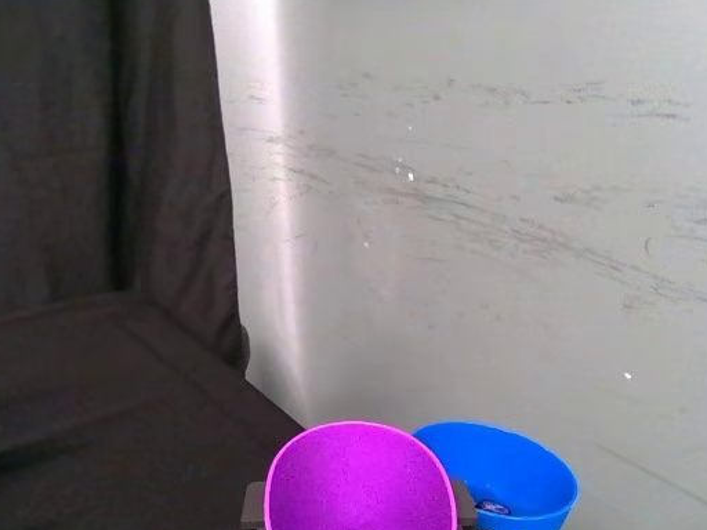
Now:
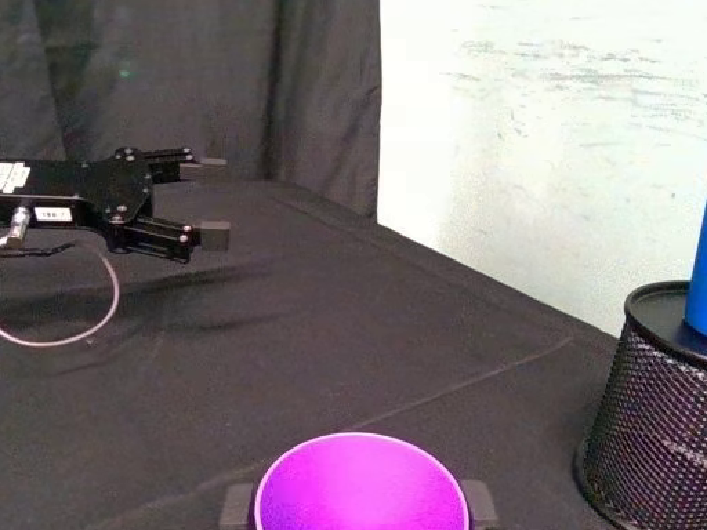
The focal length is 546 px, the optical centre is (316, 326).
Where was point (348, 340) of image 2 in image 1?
out of view
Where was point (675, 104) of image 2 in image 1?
[490, 233]
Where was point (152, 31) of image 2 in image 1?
out of view
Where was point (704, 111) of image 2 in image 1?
[513, 244]
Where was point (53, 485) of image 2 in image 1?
out of view
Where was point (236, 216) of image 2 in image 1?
[65, 351]
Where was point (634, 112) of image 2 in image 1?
[458, 235]
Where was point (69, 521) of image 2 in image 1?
out of view
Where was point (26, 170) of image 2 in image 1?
out of view
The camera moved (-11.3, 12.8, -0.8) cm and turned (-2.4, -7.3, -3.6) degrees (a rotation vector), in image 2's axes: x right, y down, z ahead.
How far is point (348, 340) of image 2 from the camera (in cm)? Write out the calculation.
Match in image 1: out of view, so can't triangulate
Depth by eye ~ 41.5 cm
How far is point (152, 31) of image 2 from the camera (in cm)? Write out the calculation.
Match in image 1: out of view, so can't triangulate
Depth by eye ~ 71.9 cm
